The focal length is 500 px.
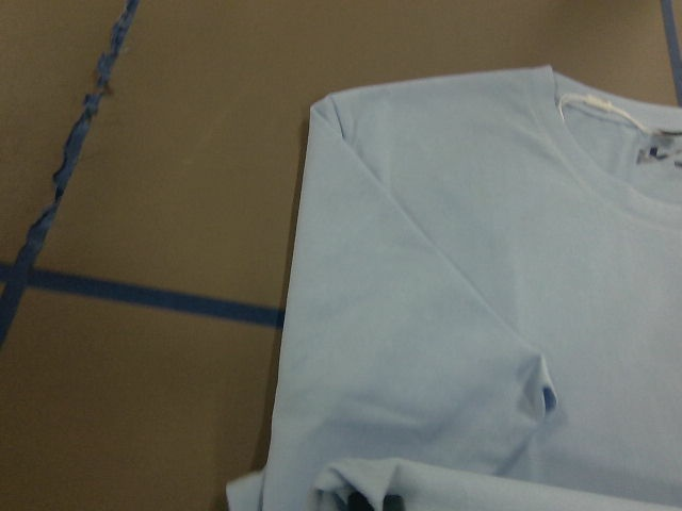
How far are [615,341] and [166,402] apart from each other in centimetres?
24.7

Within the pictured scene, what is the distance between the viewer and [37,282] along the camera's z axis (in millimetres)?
252

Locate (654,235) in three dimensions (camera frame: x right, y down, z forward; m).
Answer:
(0.200, -0.014, 0.316)

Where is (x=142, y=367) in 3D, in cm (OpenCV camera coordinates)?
(-9.8, 5.4, 24.4)

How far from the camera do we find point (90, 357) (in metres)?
0.24

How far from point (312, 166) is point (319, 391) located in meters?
0.13

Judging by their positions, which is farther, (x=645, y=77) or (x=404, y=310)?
(x=645, y=77)

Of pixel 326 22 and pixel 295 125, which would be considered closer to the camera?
pixel 295 125

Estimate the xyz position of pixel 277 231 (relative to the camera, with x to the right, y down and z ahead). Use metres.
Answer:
(-0.037, -0.015, 0.283)

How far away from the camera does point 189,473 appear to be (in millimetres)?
230

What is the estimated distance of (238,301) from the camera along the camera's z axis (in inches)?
10.38

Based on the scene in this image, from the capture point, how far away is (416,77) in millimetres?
340

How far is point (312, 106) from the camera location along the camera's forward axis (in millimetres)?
315

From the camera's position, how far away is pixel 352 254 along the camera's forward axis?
0.910 ft

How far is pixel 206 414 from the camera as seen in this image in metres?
0.24

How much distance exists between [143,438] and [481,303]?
18.6 cm

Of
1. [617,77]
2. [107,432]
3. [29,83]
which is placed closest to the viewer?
[107,432]

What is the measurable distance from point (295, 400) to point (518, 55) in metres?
0.29

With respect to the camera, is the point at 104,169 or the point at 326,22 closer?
the point at 104,169

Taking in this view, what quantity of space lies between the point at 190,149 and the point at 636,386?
0.29 metres

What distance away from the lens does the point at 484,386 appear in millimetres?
259

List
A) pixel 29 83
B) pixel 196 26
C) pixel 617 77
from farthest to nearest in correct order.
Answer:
pixel 617 77 → pixel 196 26 → pixel 29 83

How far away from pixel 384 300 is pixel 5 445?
7.54 inches
